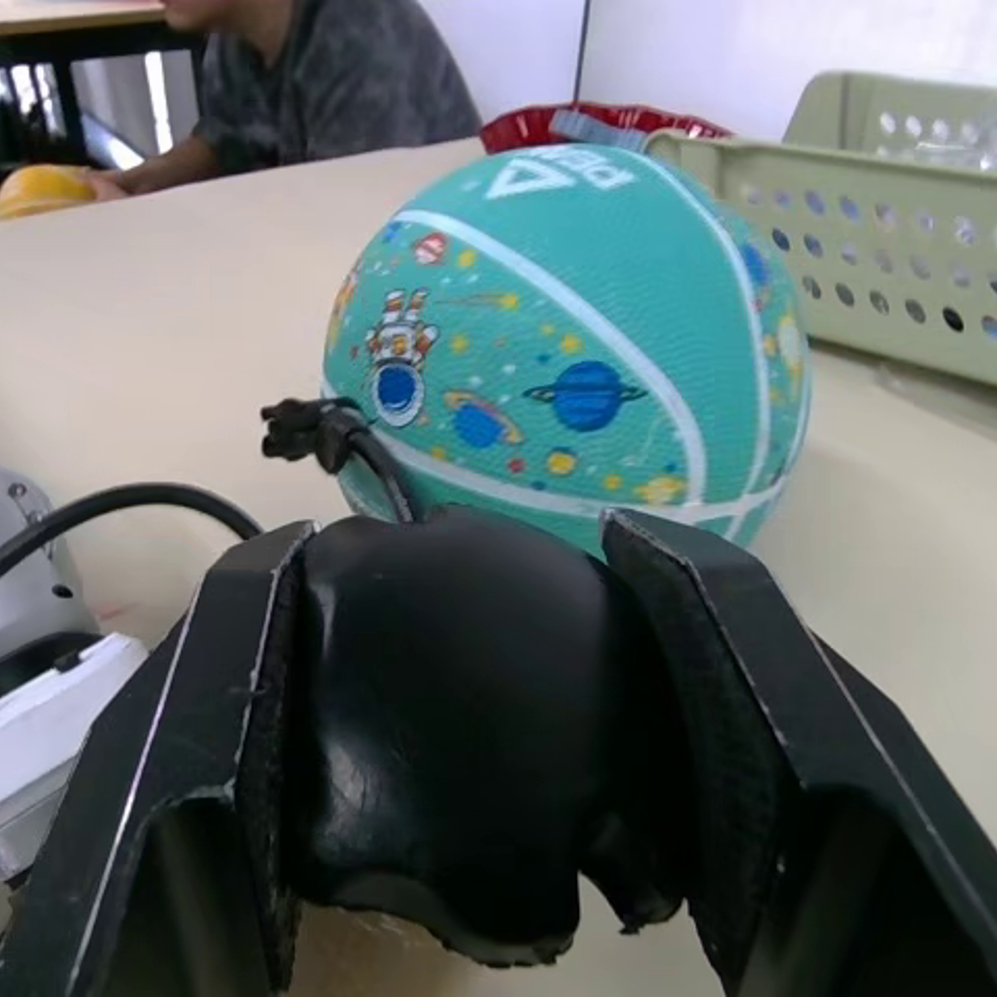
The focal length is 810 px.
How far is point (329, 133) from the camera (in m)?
1.031
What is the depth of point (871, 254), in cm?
44.3
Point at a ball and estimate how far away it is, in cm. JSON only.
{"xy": [563, 337], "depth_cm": 22.9}
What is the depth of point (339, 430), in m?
0.242
